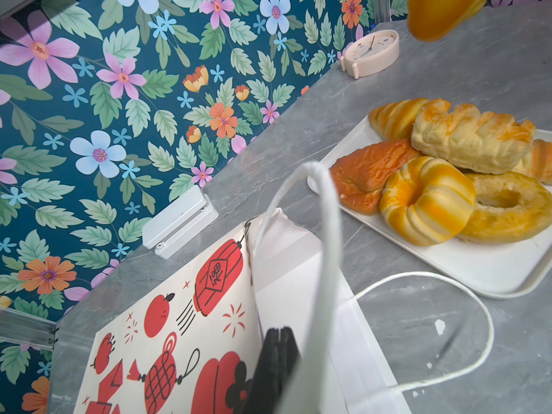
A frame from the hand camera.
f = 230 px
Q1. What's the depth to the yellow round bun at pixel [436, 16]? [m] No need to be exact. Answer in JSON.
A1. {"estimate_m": 0.23}

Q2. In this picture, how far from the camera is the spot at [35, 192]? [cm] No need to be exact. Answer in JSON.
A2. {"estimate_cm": 44}

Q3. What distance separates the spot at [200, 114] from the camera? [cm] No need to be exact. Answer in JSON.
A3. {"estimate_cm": 55}

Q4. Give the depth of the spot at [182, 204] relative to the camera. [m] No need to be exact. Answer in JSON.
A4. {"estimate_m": 0.47}

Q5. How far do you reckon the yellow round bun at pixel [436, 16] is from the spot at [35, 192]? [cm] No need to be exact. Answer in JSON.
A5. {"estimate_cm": 66}

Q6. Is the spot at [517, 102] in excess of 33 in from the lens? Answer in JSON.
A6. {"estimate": false}

